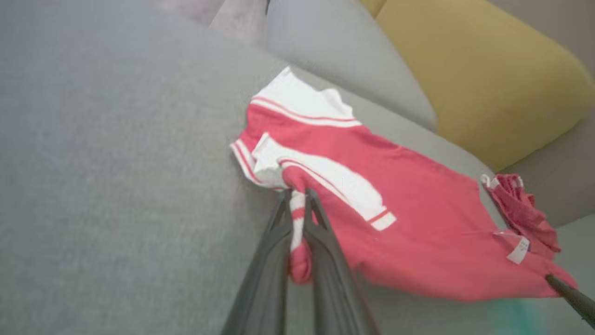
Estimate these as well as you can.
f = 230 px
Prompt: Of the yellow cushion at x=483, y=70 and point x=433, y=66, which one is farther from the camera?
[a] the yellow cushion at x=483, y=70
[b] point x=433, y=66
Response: b

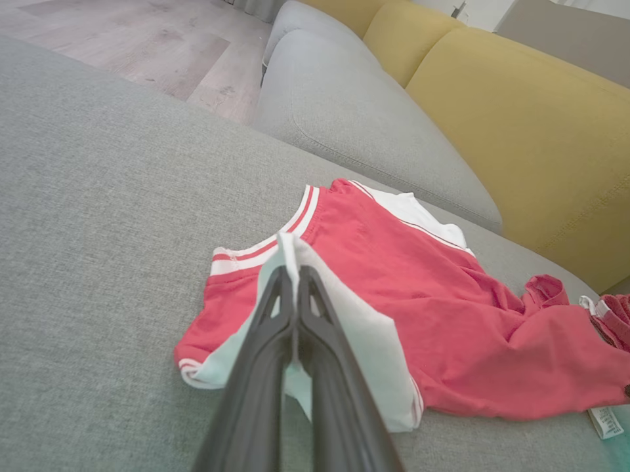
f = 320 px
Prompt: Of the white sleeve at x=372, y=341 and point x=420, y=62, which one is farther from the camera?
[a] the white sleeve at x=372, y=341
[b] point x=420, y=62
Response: b

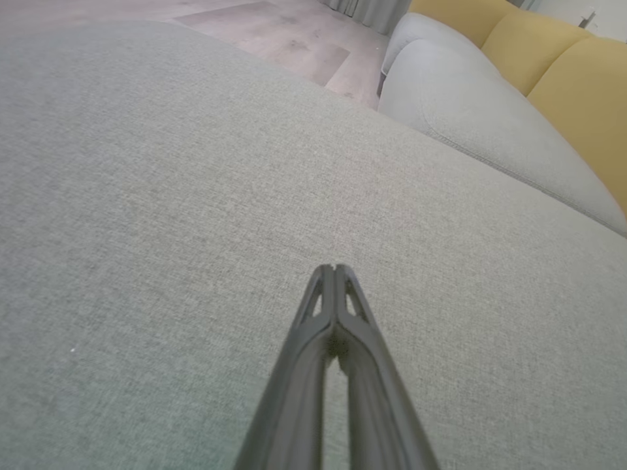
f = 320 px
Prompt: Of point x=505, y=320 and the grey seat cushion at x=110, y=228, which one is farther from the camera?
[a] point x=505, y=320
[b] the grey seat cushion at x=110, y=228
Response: a

